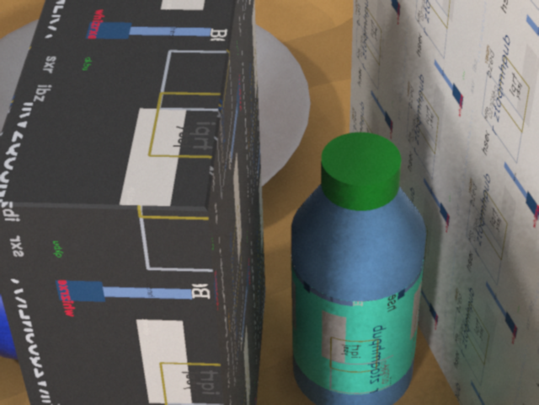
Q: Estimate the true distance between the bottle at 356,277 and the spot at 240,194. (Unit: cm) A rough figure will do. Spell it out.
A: Seven centimetres
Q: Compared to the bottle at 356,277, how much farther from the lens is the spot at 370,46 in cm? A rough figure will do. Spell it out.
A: Seven centimetres
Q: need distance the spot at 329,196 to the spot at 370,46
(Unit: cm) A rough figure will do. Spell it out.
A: Ten centimetres
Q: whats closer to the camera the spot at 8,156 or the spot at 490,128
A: The spot at 8,156
